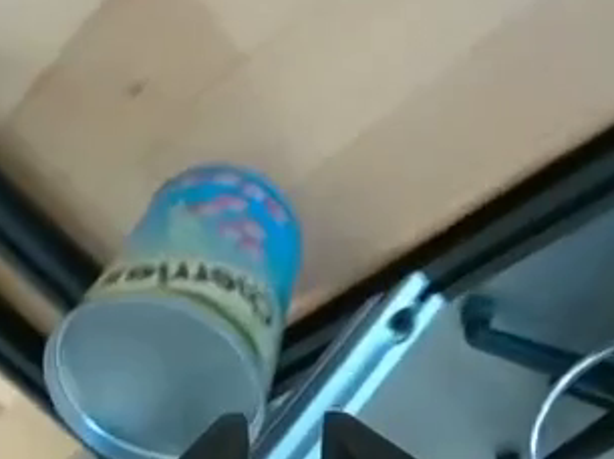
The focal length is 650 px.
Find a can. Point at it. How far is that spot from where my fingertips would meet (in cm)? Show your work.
Where the fingertips would meet: pixel (277, 438), depth ≈ 11.0 cm
Can: pixel (160, 361), depth ≈ 19.0 cm
Forward = object depth - fingertip depth = 19.0 - 11.0 = 8.0 cm
Right of the fingertips ≈ -2.7 cm
Down from the fingertips ≈ -0.8 cm
Distance = √(forward² + right² + down²) = √(8.0² + (-2.7)² + (-0.8)²) = 8.5 cm
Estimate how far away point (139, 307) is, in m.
0.18
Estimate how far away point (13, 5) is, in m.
0.24
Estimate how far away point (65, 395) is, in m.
0.20
